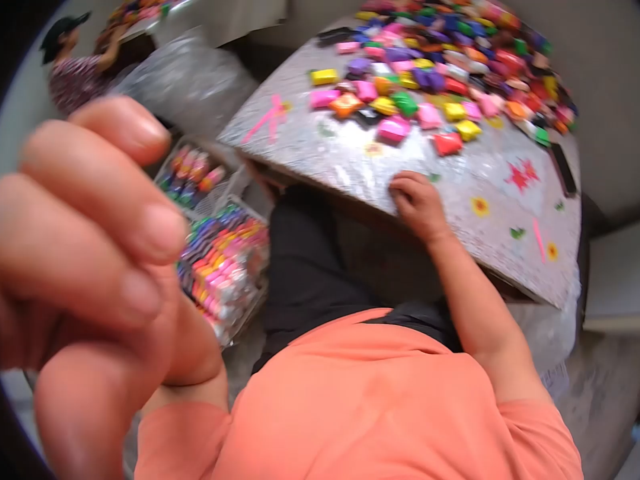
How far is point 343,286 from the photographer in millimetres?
493

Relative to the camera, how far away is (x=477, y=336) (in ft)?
0.86

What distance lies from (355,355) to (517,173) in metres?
0.55

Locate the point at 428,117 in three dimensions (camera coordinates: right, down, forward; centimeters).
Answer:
(22.9, -27.2, 45.2)

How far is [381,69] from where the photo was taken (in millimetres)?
496

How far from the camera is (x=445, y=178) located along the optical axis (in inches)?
17.15

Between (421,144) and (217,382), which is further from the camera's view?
(421,144)

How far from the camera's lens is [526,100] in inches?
17.41

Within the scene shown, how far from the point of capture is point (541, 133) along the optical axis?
1.443ft

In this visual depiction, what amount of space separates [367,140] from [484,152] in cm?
27.9

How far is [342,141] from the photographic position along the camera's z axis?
0.48 m

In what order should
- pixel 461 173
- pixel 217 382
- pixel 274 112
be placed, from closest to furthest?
pixel 217 382 < pixel 461 173 < pixel 274 112

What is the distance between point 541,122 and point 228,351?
1.50 m

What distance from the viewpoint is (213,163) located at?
46.26 inches

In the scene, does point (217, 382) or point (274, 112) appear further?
point (274, 112)

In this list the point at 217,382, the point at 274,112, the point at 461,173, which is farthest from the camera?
the point at 274,112

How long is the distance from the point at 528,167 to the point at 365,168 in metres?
0.43

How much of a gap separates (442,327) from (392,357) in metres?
0.16

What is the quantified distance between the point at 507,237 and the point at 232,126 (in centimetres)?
66.5

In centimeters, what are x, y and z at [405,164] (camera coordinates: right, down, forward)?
(16.7, -15.2, 45.2)

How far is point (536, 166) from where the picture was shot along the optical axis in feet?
1.43

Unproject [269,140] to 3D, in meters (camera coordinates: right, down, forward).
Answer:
(-0.114, -0.213, 0.497)
